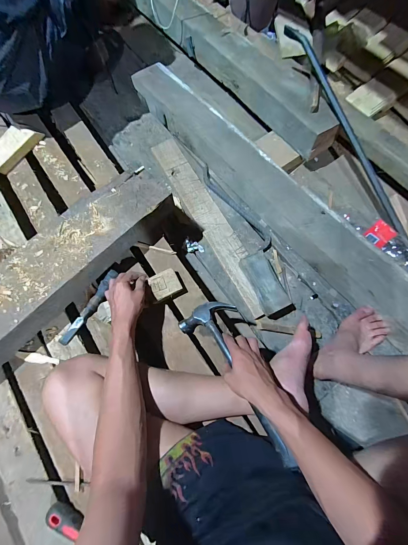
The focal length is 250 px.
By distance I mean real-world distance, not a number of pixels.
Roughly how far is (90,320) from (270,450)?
0.441 m

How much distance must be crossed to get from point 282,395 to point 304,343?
15.2 centimetres

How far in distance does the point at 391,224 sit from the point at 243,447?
65.7 centimetres

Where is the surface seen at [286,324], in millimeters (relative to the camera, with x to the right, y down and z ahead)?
(221, 140, 671)

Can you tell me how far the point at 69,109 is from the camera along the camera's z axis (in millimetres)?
784

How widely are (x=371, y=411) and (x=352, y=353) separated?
7.21 inches

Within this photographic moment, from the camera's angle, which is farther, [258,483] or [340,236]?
[340,236]

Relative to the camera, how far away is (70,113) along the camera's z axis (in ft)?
2.554

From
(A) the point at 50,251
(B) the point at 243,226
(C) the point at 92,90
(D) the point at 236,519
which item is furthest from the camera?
(C) the point at 92,90

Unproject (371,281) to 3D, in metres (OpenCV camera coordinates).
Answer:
(0.392, 0.021, 0.589)

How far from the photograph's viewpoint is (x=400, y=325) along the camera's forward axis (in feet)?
1.846

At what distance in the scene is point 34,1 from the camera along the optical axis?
22.69 inches

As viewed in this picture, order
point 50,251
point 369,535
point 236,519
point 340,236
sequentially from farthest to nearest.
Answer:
point 340,236 > point 50,251 > point 236,519 > point 369,535

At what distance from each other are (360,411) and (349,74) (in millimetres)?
1078

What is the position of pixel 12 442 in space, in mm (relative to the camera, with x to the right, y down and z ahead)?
(-378, 335, 494)

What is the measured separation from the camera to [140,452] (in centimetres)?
36.2

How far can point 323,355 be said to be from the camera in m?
0.581

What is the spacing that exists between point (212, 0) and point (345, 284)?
1166 millimetres

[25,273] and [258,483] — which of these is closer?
[258,483]

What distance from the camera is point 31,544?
1.455 ft

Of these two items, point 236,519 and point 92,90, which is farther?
point 92,90

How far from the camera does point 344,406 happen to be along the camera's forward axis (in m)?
0.600

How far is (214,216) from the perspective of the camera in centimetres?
76.2
